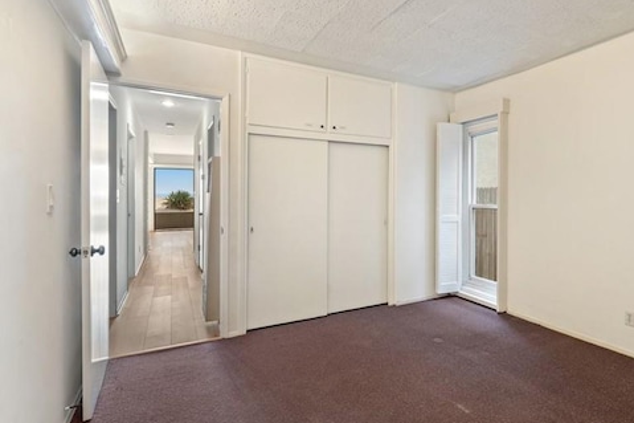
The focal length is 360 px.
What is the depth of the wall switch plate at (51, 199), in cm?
173.8
